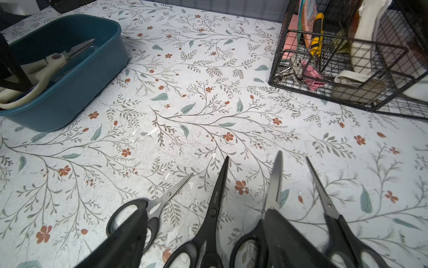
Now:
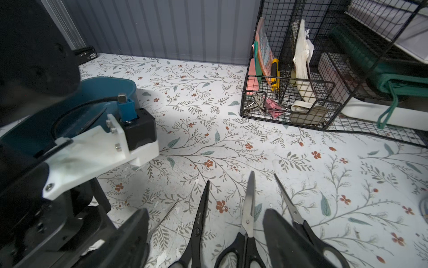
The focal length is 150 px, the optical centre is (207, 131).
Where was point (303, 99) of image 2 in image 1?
[354, 69]
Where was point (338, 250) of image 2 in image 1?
[378, 253]
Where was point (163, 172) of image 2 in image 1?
[176, 142]
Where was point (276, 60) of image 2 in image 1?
[321, 16]
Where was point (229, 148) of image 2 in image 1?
[254, 121]
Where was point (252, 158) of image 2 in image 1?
[280, 135]
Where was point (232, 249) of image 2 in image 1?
[252, 236]
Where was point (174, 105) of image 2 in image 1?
[189, 64]
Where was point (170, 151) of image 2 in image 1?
[183, 118]
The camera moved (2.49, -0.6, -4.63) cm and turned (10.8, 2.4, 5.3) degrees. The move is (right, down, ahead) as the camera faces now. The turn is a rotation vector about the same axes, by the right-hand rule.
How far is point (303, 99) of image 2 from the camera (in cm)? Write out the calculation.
Same point in image 1: (354, 69)
Lens distortion: small, but non-square pixels can throw off triangulation
Estimated depth ≈ 35.3 cm
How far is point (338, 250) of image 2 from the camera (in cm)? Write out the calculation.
Same point in image 1: (378, 253)
Lens distortion: small, but non-square pixels can throw off triangulation
Estimated depth ≈ 19.9 cm
